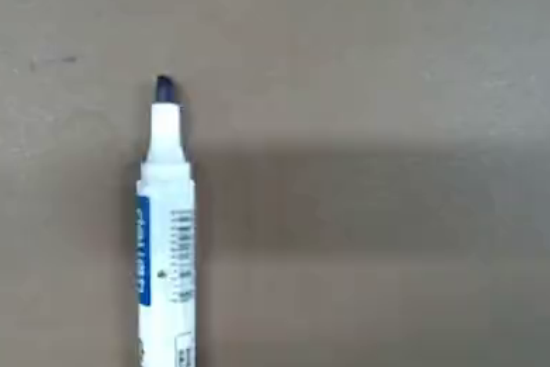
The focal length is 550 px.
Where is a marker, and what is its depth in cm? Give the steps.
Pixel: (166, 183)
Edge pixels: (139, 319), (194, 319)
Apparent size = 194 − 139 = 55 px
True size ≈ 1.4 cm
Depth = focal length × true size ÷ apparent size = 550 × 1.4 ÷ 55 = 14.0 cm
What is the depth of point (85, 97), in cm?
14.4
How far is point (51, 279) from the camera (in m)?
0.150
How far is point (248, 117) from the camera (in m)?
0.145
